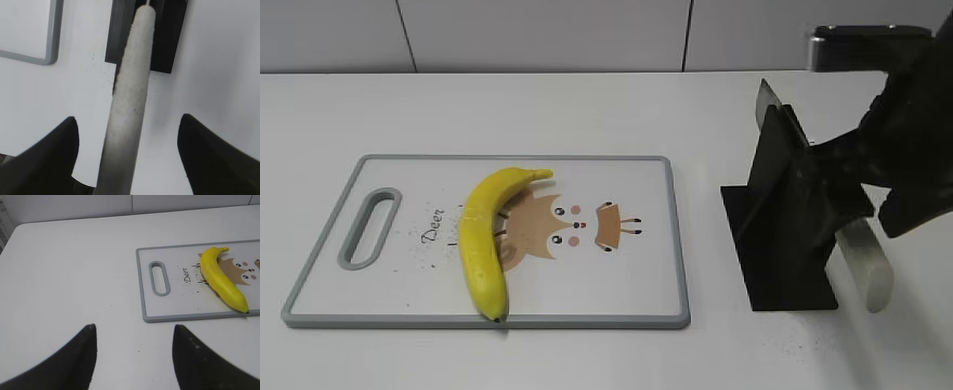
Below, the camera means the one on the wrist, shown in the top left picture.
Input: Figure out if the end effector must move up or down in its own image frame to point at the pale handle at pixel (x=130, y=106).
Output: up
